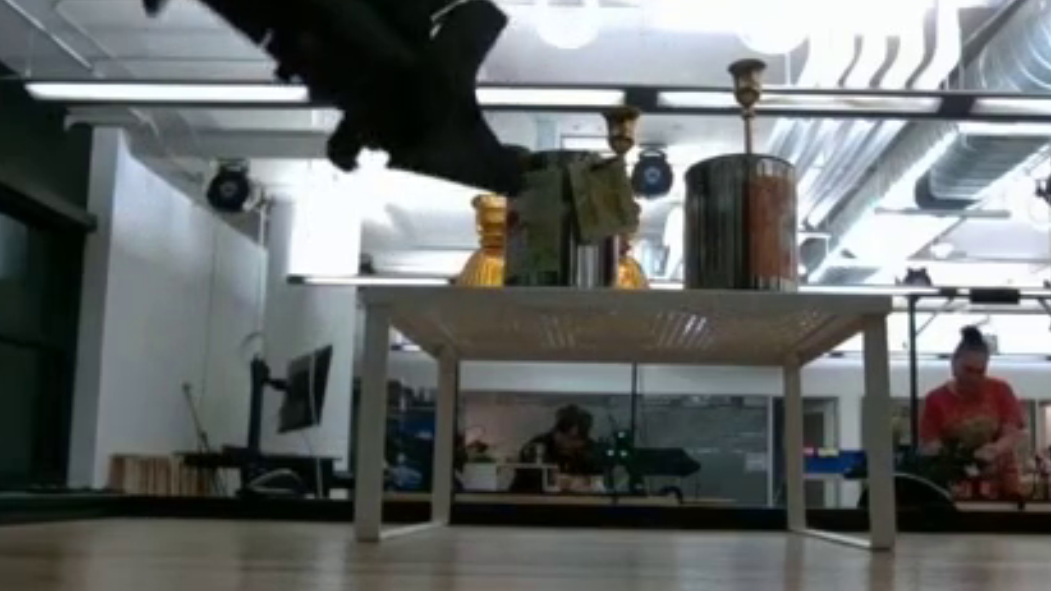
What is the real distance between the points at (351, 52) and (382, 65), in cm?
1.6
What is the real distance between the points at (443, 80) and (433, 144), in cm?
7.0
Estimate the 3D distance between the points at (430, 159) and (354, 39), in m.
0.08
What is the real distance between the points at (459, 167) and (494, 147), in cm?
2.5
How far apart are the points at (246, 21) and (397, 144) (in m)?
0.10
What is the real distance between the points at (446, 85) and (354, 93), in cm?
8.2
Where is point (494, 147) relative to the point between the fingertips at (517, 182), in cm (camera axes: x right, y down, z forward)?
-1.1, -1.5, -2.2
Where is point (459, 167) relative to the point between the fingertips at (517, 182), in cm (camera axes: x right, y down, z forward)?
-3.2, -0.2, -2.7
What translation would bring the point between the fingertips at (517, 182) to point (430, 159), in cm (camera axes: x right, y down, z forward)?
-4.8, -0.7, -2.5
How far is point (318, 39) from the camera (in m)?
0.42
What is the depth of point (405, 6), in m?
0.44
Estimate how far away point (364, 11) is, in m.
0.43
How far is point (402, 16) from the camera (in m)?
0.44
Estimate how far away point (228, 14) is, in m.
0.42
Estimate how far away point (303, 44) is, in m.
0.42
